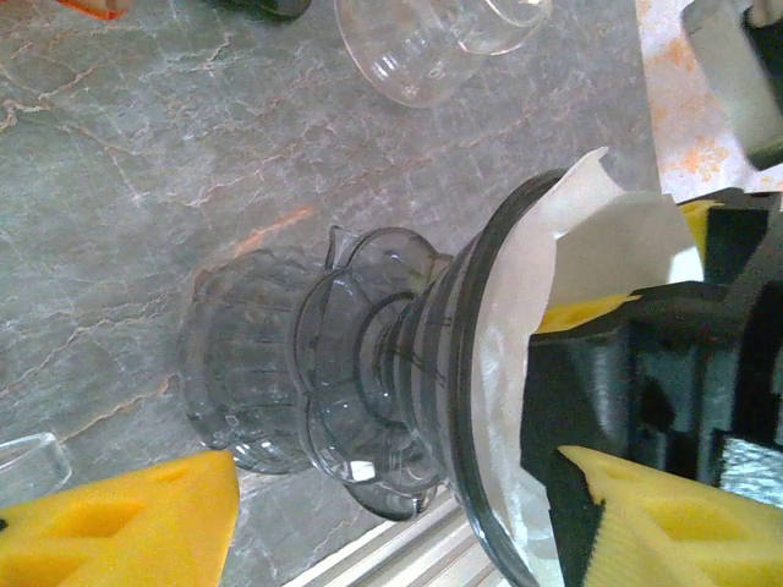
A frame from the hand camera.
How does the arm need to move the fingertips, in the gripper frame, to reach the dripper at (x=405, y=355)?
Right: 0.00 m, up: 0.00 m, forward: 0.04 m.
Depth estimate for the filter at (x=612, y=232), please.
About 0.11 m.
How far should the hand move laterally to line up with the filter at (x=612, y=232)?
Right: 0.05 m.
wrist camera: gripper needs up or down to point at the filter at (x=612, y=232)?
Up.
